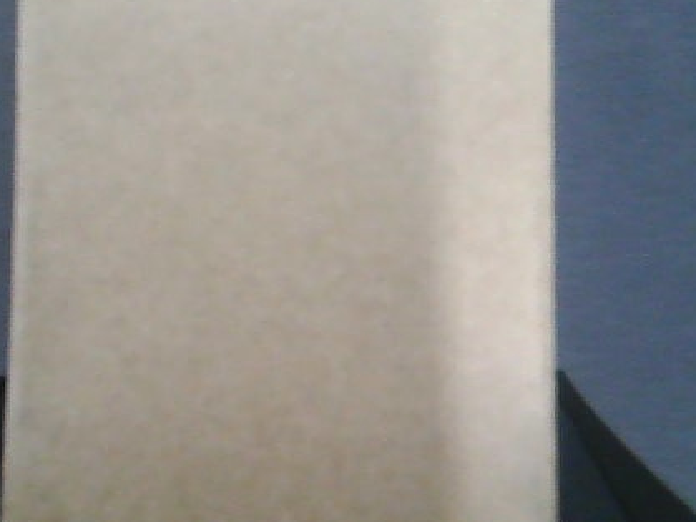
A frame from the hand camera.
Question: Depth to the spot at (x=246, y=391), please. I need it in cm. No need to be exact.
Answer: 8

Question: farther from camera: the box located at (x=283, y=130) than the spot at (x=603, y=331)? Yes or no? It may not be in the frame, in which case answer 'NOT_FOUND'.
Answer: no

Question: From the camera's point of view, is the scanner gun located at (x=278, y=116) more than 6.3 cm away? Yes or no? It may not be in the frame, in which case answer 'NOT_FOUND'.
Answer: NOT_FOUND

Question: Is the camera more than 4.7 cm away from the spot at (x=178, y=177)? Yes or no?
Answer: yes

